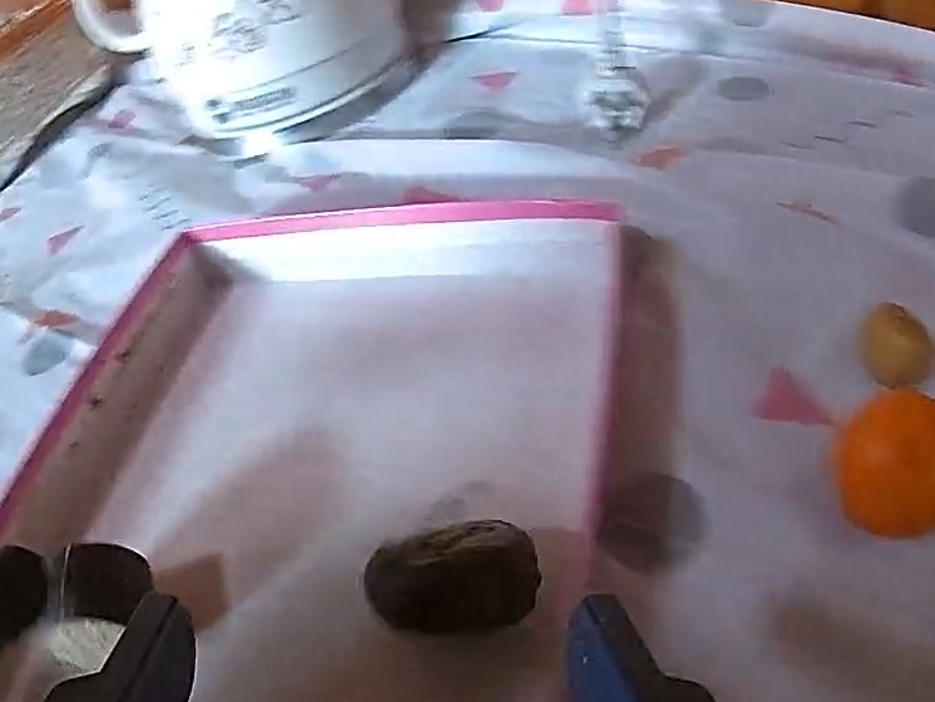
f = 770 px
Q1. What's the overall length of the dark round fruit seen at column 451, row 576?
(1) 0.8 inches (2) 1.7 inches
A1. 2

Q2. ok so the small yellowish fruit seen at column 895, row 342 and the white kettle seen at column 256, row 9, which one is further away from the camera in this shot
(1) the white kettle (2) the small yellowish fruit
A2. 1

